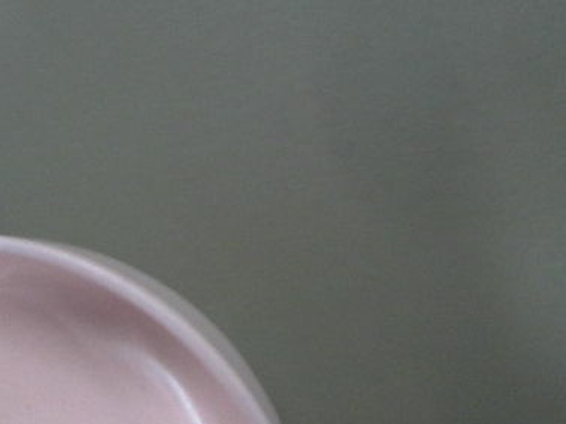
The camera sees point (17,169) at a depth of 0.29 m.
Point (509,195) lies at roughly 0.25 m from the camera.
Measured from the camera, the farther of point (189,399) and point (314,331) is point (314,331).
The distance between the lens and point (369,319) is 0.27 m.
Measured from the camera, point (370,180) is 0.26 m away.
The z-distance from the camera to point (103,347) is 0.19 m.
